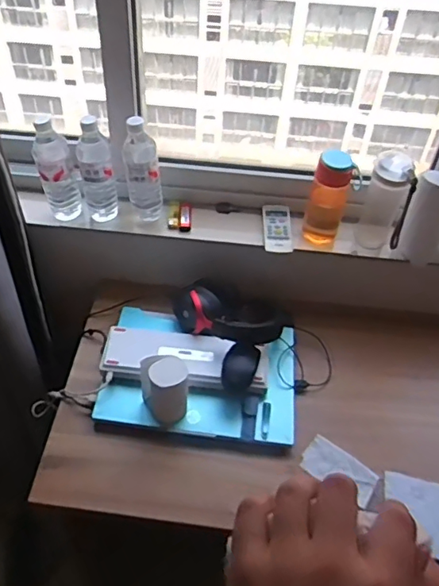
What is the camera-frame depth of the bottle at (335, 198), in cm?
101.8
